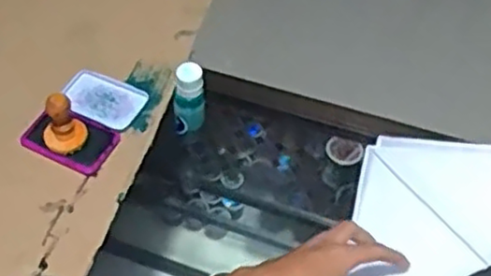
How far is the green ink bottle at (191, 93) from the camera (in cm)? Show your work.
Edges: (189, 61), (188, 132)
Actual size: about 7.8 cm
Size in the image = sqrt((189 - 188)^2 + (132 - 61)^2) = 71 px
Focal length: about 670 px
Depth = focal length * actual size / size in the image = 670 * 7.8 / 71 = 73.6 cm
